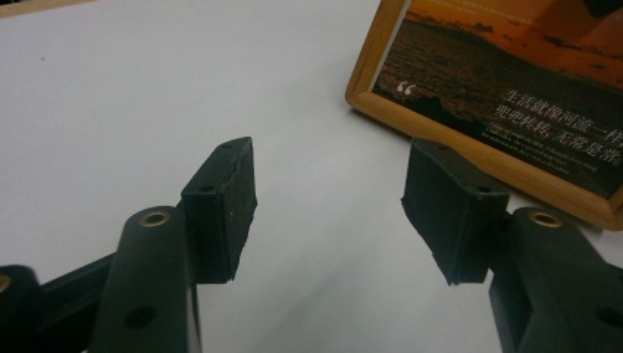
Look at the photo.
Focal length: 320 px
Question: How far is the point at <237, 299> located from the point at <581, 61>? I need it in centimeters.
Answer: 20.6 cm.

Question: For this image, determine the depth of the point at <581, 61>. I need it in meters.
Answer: 0.164 m.

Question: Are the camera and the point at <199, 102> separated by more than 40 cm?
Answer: No.

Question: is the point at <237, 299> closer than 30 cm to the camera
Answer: Yes.

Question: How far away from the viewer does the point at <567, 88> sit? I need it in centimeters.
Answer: 16.9 cm.

